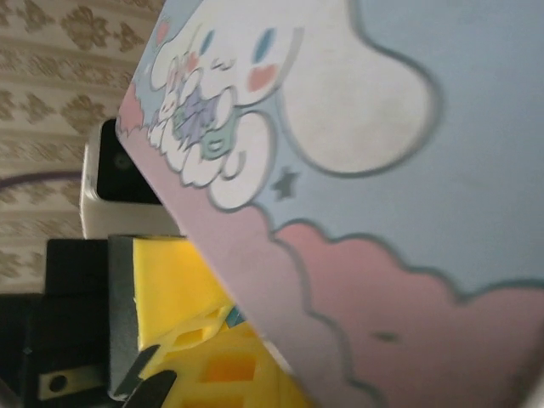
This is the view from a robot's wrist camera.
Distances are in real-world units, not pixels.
| dist pixel column 102, row 320 to pixel column 382, row 388 | 13 cm |
| camera depth of pixel column 442, row 188 | 4 cm |
| pixel column 102, row 320 vs pixel column 261, row 348 depth delta | 7 cm |
| lens-to-pixel column 32, row 382 distance | 12 cm |
| foreground pick, pixel column 110, row 220 vs pixel column 174, row 327 | pixel column 174, row 327 |
